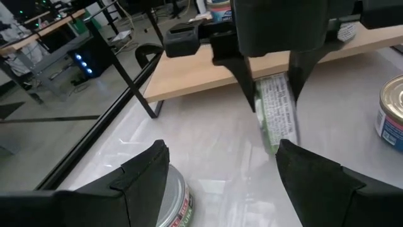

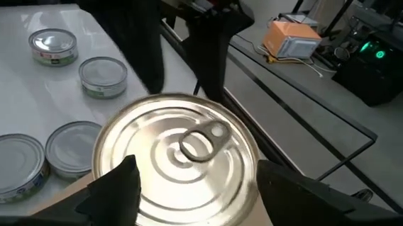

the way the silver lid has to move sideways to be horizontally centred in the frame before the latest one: left.
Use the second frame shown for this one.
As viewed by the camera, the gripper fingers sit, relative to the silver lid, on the right.
